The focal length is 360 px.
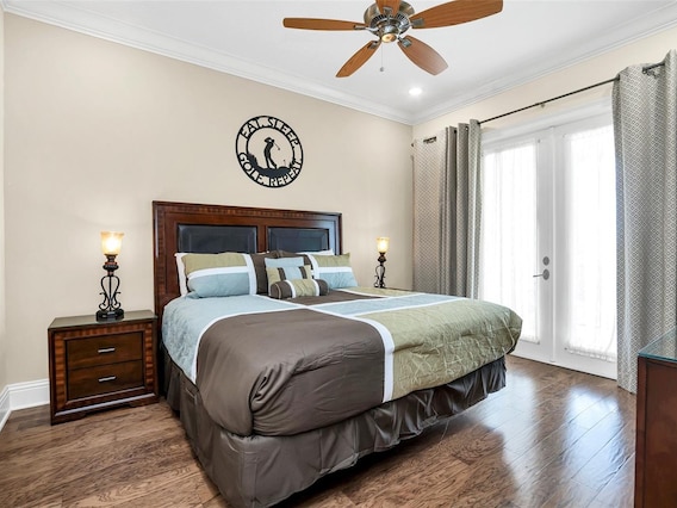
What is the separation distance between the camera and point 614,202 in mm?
3118

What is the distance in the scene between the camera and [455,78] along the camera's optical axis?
384 cm

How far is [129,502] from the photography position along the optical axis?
1.62 metres

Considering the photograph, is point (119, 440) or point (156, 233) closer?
point (119, 440)

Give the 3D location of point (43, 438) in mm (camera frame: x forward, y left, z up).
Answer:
(2190, 1759, -1099)

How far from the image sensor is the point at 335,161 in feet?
13.9

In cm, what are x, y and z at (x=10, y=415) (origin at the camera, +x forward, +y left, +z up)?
(251, 224, -110)

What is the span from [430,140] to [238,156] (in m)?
2.33

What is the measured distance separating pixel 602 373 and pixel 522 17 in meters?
3.08

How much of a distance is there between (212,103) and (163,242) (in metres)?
1.38

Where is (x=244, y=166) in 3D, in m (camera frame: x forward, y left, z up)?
(3.59, 0.92, 0.86)

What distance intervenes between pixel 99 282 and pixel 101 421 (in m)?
1.06

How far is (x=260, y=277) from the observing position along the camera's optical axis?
123 inches

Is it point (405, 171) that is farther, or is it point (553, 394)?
point (405, 171)

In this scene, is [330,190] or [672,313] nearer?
[672,313]

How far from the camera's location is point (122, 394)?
256 centimetres

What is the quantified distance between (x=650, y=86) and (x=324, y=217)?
118 inches

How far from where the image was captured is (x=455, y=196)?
165 inches

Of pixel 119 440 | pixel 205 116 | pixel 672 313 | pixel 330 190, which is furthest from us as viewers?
pixel 330 190

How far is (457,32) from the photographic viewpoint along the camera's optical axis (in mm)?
3064

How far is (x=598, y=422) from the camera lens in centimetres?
232

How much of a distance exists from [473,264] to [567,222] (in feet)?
3.22

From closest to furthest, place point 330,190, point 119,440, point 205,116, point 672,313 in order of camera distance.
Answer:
point 119,440, point 672,313, point 205,116, point 330,190
